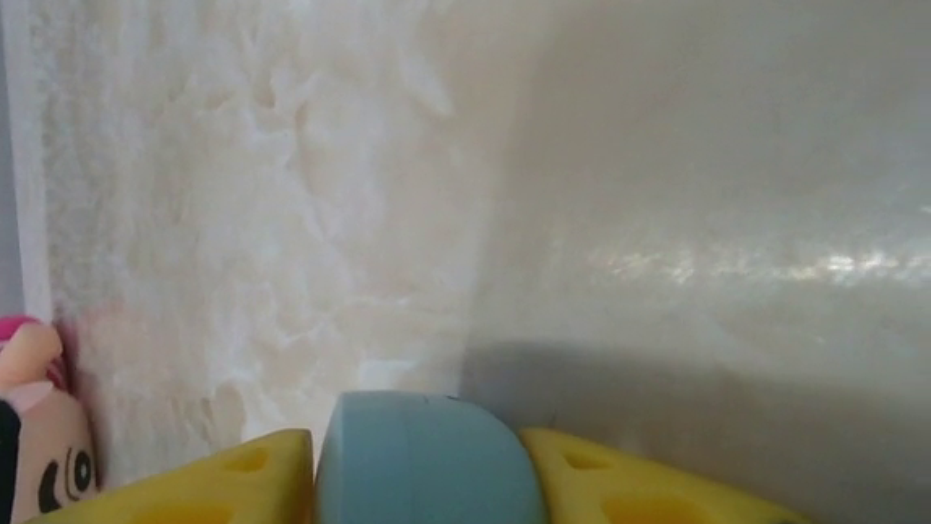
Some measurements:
the pale blue pebble-shaped charging case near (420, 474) z distance from camera:
76 mm
